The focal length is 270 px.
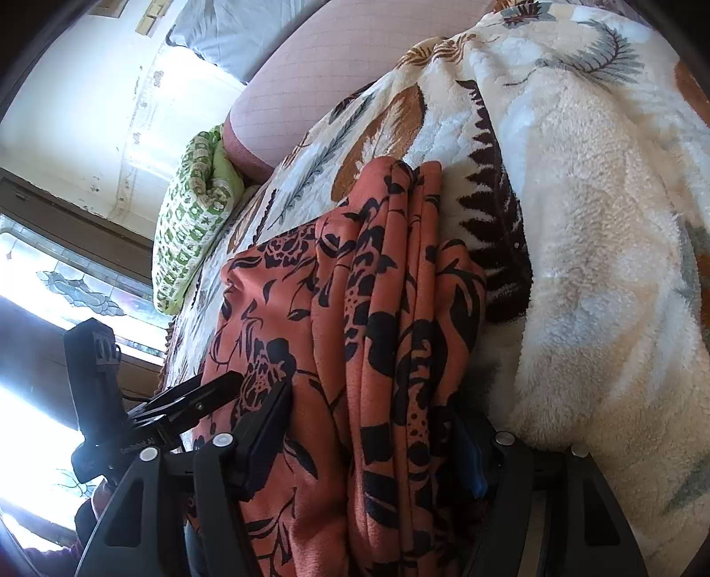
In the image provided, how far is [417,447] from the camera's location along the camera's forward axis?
0.248ft

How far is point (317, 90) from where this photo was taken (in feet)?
1.274

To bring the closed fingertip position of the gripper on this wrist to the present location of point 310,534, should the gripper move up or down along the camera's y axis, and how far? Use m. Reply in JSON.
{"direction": "down", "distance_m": 0.038}

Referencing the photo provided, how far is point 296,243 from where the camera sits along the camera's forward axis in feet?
0.641

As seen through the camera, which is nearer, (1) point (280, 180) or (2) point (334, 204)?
(2) point (334, 204)

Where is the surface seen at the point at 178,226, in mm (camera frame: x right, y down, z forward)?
(-457, -219, 552)

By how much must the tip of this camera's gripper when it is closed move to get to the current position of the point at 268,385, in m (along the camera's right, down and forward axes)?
(-0.048, 0.001, 0.004)

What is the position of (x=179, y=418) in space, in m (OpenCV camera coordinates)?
(-0.104, 0.061, 0.124)

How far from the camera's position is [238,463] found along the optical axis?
0.223 ft

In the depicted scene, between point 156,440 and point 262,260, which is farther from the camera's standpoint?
point 262,260

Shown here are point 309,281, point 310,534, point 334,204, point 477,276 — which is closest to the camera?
point 310,534

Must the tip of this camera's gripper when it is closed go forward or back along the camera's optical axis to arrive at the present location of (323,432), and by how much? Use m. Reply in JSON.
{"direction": "back", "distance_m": 0.034}

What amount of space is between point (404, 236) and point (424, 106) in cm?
19.1

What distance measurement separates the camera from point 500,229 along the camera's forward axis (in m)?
0.116

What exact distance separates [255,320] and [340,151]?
239mm

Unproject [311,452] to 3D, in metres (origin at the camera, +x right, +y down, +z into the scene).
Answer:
(-0.018, 0.052, 0.091)

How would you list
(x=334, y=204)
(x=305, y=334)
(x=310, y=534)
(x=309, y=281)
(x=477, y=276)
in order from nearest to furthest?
(x=310, y=534)
(x=477, y=276)
(x=305, y=334)
(x=309, y=281)
(x=334, y=204)

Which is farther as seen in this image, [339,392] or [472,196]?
[472,196]

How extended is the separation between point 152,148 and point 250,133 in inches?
42.67

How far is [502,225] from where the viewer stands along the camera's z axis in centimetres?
11.5

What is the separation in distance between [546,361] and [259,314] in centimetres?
17.0

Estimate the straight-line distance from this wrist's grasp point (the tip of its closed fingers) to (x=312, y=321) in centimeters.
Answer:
4.0

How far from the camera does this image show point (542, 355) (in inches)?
3.10

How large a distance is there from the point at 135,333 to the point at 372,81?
51.83 inches

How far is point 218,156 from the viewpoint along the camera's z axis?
1.889 feet

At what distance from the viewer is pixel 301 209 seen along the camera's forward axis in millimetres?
309

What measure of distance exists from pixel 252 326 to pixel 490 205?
164mm
